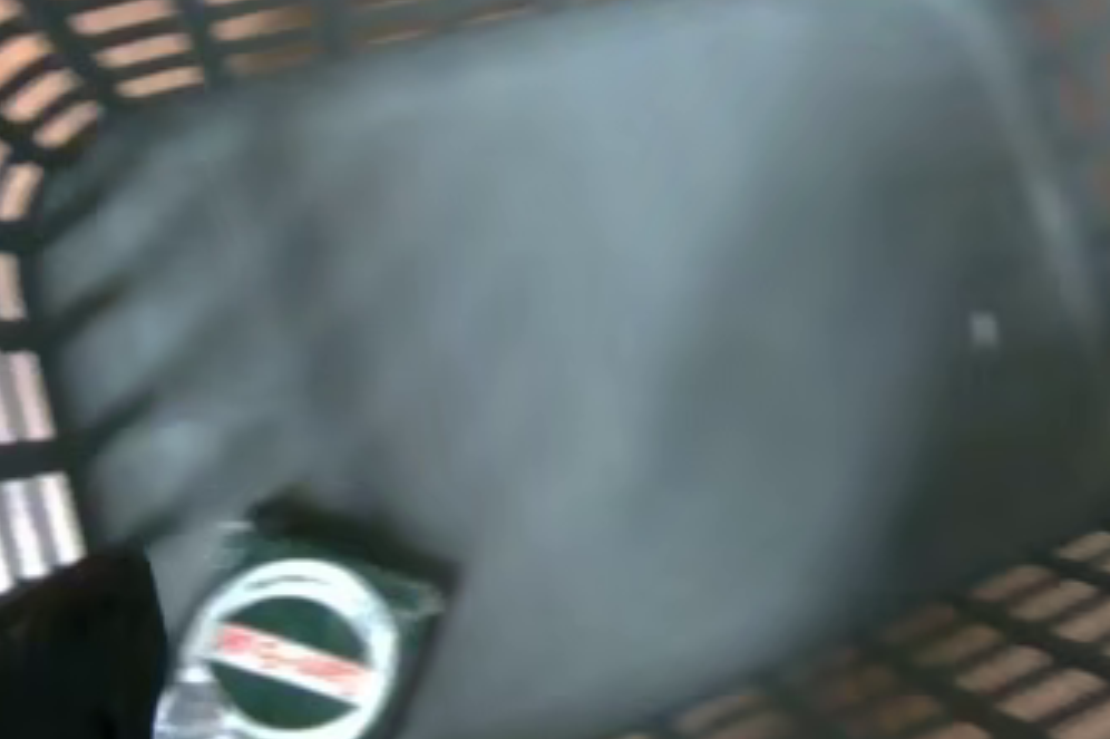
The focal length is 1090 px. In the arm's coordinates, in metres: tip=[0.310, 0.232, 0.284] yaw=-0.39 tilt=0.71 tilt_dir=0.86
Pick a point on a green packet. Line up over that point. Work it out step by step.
Green packet: pixel (309, 630)
Spot straight below the gripper: (414, 503)
Offset right in the picture ≈ -0.029 m
Offset up in the picture ≈ -0.034 m
Picture right, in the arm's axes = (cos(yaw), sin(yaw)) = (cos(-0.39), sin(-0.39)) = (0.925, -0.380)
Picture up, in the arm's axes = (-sin(yaw), cos(yaw)) = (0.380, 0.925)
Move = offset right × picture right + offset up × picture up = -0.029 × (0.925, -0.380) + (-0.034) × (0.380, 0.925) = (-0.040, -0.020) m
Target = tip + move = (0.310, 0.232) + (-0.040, -0.020) = (0.270, 0.212) m
Distance to move = √((-0.040)² + (-0.020)²) = 0.045 m
Lined up before moving (within 0.02 m)? 0.045 ≥ 0.02, so no
